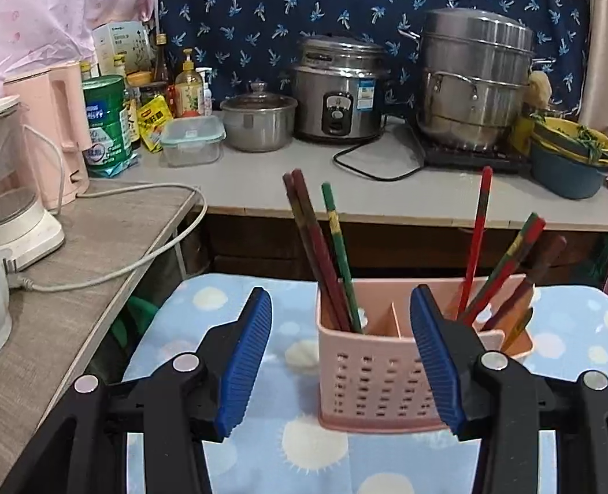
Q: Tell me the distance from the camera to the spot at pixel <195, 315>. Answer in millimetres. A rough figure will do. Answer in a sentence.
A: The camera is separated from the spot at pixel <195, 315> by 445 mm.
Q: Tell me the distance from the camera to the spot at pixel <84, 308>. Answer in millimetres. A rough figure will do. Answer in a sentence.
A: The camera is separated from the spot at pixel <84, 308> by 353 mm.
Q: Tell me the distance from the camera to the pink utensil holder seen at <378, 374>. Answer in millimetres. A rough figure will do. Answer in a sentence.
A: The camera is separated from the pink utensil holder seen at <378, 374> by 259 mm.
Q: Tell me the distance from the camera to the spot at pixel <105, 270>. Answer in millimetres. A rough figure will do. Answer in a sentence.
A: The camera is separated from the spot at pixel <105, 270> by 408 mm.
